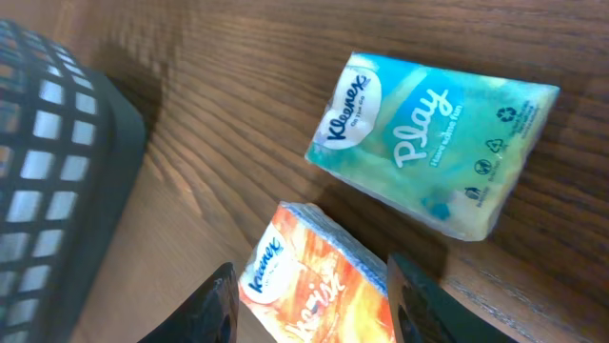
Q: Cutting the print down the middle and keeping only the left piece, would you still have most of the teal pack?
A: No
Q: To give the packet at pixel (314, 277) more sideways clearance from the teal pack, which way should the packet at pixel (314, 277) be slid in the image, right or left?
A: Left
